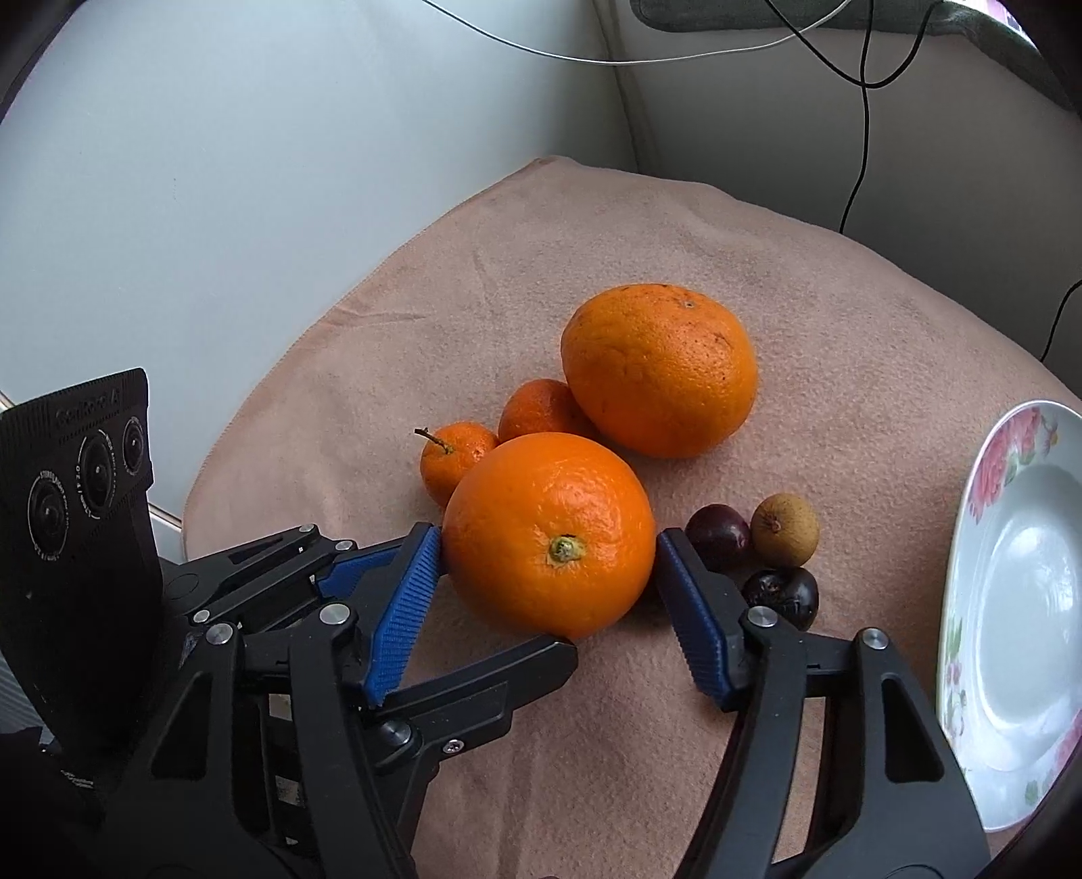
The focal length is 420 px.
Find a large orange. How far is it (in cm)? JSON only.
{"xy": [659, 364], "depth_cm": 12.4}
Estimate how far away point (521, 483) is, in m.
0.101
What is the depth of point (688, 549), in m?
0.101
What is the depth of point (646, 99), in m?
0.341
